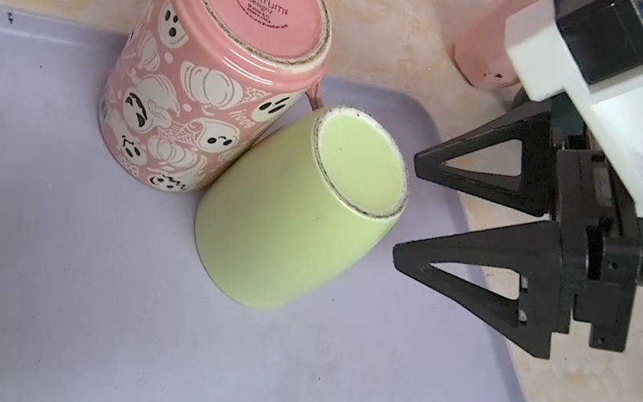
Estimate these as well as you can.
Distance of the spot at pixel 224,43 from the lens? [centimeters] 20.3 cm
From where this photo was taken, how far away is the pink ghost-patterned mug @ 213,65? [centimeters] 20.7 cm
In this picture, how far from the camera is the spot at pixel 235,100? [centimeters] 22.2 cm
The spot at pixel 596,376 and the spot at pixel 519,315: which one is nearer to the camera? The spot at pixel 519,315
